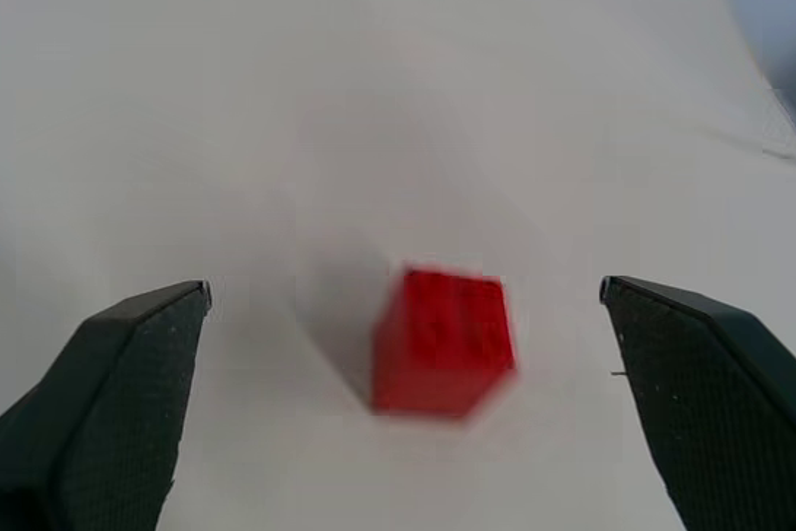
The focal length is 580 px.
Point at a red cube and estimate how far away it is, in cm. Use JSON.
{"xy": [443, 340], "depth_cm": 15.5}
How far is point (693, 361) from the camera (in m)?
0.076
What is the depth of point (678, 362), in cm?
8.0
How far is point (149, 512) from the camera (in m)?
0.076
